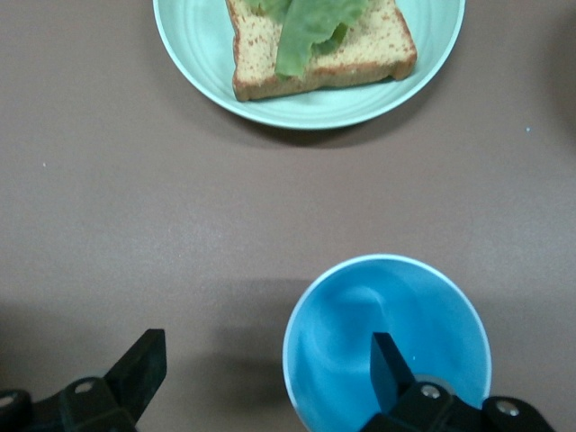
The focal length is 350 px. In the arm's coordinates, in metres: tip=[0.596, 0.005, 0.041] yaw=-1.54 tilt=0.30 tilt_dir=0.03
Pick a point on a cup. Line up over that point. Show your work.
Cup: pixel (394, 294)
Where the gripper would land: (274, 339)
Offset right in the image: about 0.066 m
Offset up in the image: about 0.024 m
Image right, in the arm's axes = (cos(yaw), sin(yaw)) = (cos(-1.54), sin(-1.54)) = (0.031, -1.000)
Image up, in the arm's axes = (-sin(yaw), cos(yaw)) = (1.000, 0.031)
Move = offset right * image right + offset up * image up = 0.066 * (0.031, -1.000) + 0.024 * (1.000, 0.031) = (0.026, -0.065) m
Target = tip + move = (0.596, 0.005) + (0.026, -0.065) = (0.622, -0.060) m
Length of the move = sqrt(0.026^2 + (-0.065)^2) = 0.070 m
Already lined up (within 0.02 m)? 0.070 >= 0.02, so no
